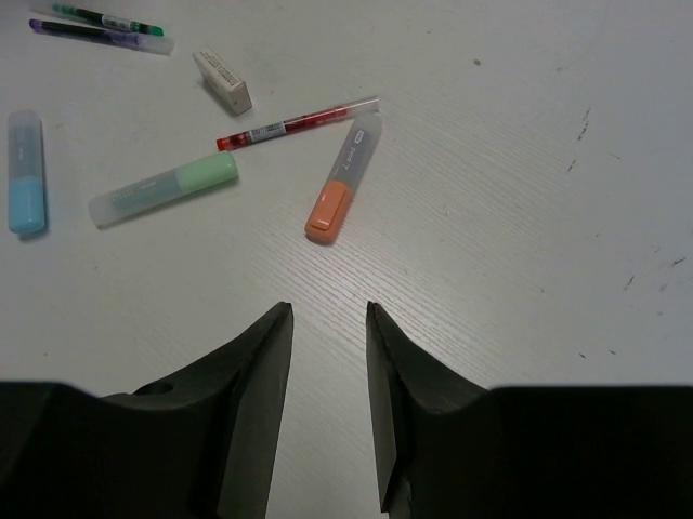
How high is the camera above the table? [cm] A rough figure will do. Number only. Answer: 30
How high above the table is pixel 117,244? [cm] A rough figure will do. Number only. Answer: 0
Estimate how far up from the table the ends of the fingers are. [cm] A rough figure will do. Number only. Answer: 15
